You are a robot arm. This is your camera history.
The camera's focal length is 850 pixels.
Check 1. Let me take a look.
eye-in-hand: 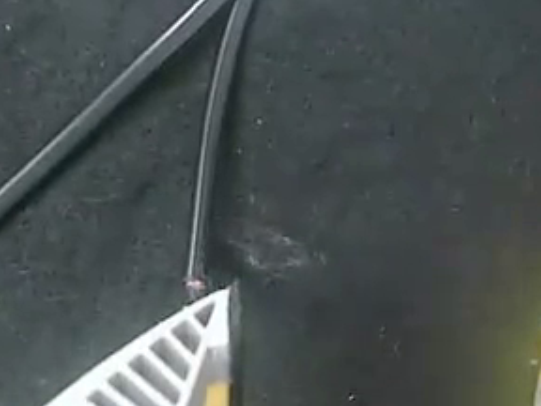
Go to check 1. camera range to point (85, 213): 17.8 cm
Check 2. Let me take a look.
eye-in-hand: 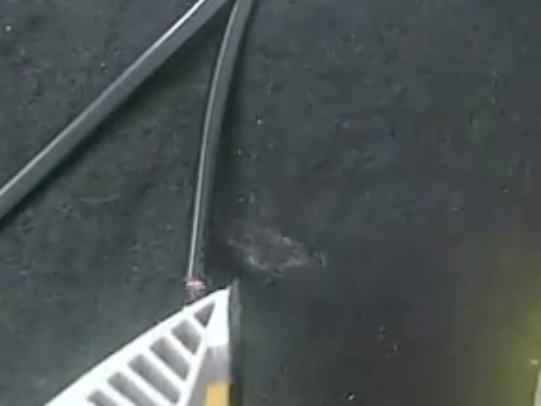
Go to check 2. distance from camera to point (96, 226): 17.7 cm
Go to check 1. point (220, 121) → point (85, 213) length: 3.4 cm
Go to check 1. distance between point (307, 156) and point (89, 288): 5.3 cm
